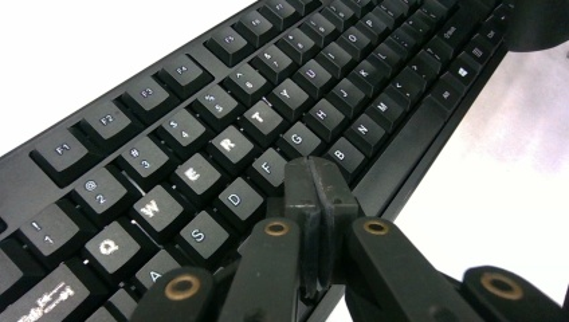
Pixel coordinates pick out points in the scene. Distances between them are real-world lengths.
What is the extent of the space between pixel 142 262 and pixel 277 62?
104 mm

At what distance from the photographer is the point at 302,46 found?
0.493 ft

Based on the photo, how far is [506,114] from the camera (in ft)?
0.624

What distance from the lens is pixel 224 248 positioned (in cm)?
10.8

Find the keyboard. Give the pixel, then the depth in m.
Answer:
(281, 99), 0.135 m

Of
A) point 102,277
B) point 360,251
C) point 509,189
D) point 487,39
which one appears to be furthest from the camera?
point 487,39

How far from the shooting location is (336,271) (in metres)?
0.078

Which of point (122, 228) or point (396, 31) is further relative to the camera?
point (396, 31)

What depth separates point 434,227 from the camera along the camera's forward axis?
0.148 metres

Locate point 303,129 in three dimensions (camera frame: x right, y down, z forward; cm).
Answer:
(0.9, -1.4, 13.2)

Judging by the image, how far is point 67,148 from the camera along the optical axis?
0.353ft

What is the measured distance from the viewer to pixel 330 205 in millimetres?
74

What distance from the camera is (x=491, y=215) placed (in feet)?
0.518

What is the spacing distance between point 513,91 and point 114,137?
244mm

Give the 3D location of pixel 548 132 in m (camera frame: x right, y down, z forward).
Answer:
(0.174, -0.019, 0.191)

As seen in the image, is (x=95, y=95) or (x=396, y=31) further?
(x=396, y=31)

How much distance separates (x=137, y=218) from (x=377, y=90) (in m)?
0.128

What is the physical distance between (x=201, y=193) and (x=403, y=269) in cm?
7.9
